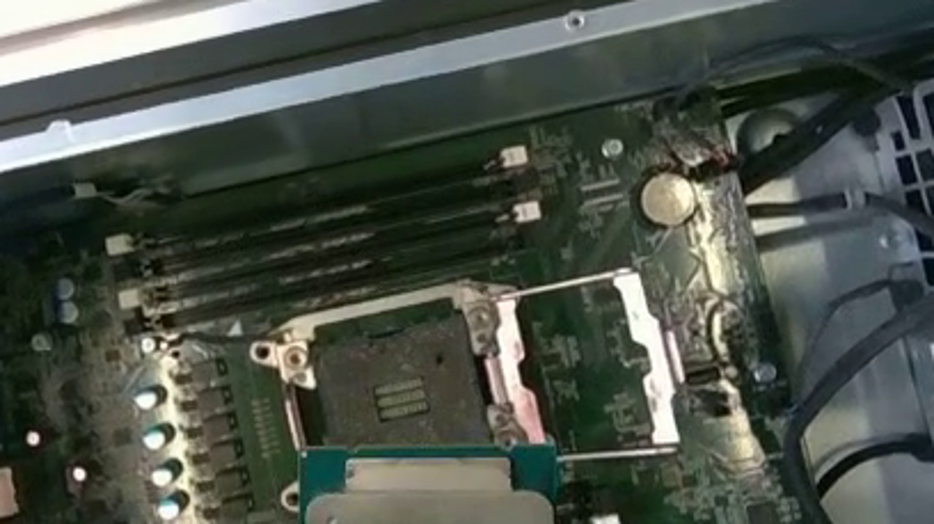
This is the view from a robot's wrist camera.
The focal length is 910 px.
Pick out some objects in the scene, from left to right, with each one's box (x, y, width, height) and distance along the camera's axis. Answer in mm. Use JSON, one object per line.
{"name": "black RAM module slot", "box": [137, 172, 387, 89], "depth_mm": 344}
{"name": "black RAM module slot", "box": [144, 204, 366, 91], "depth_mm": 343}
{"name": "black RAM module slot", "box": [153, 233, 362, 99], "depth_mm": 341}
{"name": "round silver metal device", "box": [639, 172, 59, 57], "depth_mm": 338}
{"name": "black cable", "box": [671, 37, 240, 73], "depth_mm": 318}
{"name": "black cable", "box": [737, 89, 147, 105], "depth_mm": 353}

